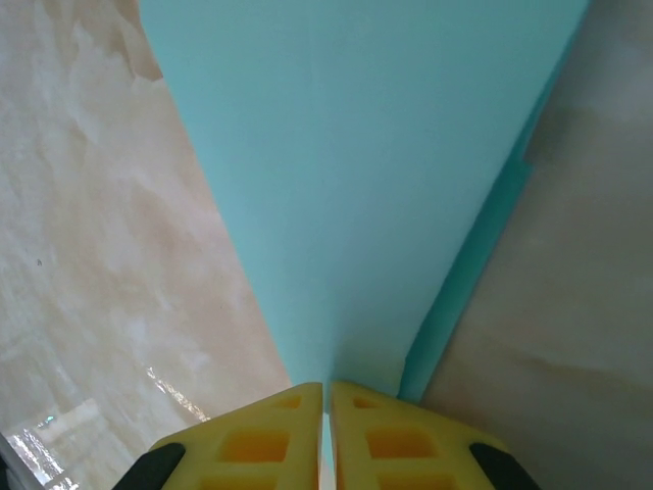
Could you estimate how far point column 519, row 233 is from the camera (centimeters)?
6.2 centimeters or so.
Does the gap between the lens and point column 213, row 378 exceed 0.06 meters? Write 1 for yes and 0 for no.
1
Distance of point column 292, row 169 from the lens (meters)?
About 0.084 meters from the camera.
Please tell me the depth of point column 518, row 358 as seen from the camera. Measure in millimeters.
Close to 67 millimeters.
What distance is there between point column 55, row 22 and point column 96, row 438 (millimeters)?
My estimate is 167 millimeters.
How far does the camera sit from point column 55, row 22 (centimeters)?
Somewhere near 11.4 centimeters.
